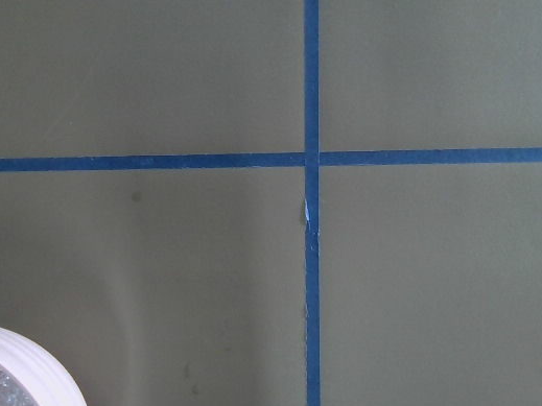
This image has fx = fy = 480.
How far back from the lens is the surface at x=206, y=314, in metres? Its depth is about 0.364 metres.
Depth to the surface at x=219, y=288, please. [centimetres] I'd estimate 36.3 centimetres.
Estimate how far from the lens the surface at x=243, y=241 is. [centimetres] Maybe 36.0 centimetres.
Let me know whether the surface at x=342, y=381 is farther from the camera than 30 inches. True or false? False
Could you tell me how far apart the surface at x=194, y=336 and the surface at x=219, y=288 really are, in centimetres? Around 4.2 centimetres.
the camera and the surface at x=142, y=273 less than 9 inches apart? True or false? False
